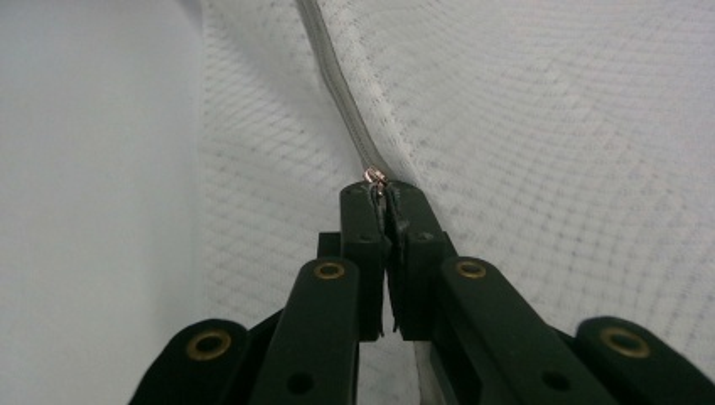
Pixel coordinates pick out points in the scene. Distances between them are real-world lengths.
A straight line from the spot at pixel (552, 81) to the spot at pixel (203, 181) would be 15.8 cm long.
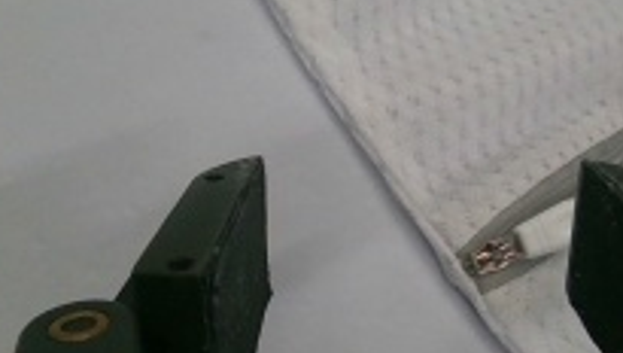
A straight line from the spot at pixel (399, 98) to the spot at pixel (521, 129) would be 3.5 cm long.
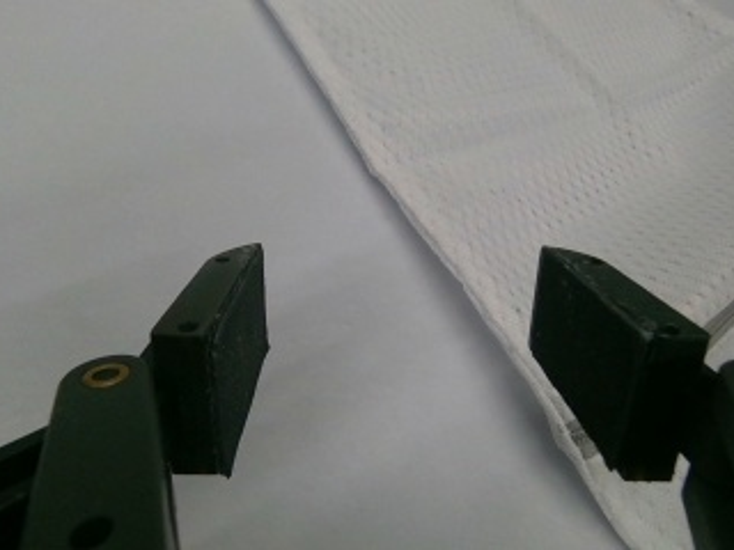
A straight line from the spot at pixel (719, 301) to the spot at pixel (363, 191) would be 15.0 cm long.
